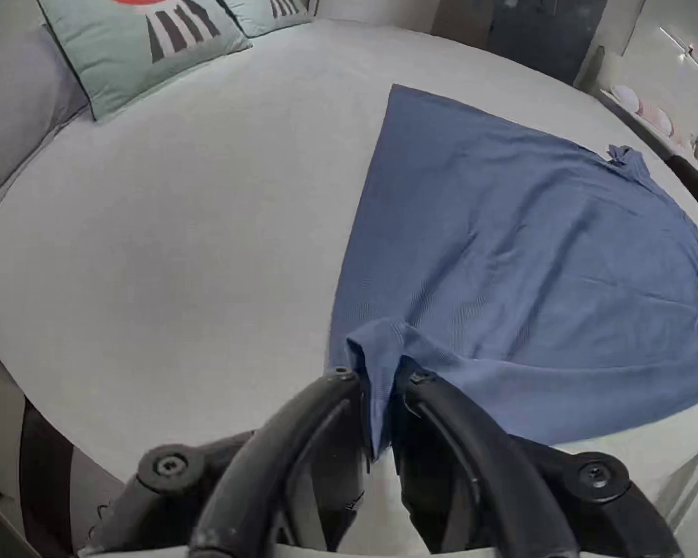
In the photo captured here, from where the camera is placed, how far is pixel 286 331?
15.9 centimetres

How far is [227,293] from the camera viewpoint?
16.8 cm

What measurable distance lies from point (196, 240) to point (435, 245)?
174mm

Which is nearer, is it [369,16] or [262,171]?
[262,171]

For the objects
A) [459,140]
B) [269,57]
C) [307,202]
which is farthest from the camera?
[269,57]

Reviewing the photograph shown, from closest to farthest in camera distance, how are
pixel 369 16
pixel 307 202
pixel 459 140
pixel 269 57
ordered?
1. pixel 307 202
2. pixel 459 140
3. pixel 269 57
4. pixel 369 16

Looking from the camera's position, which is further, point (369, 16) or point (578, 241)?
point (369, 16)

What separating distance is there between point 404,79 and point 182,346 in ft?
1.666

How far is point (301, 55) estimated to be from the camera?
1.500 feet

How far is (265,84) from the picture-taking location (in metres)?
0.349

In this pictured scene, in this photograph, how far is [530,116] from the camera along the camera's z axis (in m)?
0.398

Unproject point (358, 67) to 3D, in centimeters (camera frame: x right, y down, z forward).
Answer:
(0.6, -39.3, 43.0)

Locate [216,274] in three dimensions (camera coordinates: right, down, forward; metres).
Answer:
(-0.086, -0.001, 0.174)

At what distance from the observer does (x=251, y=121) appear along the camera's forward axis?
280 mm

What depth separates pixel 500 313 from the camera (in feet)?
0.557

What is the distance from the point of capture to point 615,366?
143 millimetres

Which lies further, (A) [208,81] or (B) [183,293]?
(A) [208,81]

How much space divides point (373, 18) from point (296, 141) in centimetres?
263.7

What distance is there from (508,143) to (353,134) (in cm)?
20.8

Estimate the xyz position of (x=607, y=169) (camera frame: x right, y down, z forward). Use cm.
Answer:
(44.1, -17.5, 31.9)

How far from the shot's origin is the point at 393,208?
0.717 feet

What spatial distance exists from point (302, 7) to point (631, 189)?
115.1 cm

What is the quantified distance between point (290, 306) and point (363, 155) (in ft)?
0.551
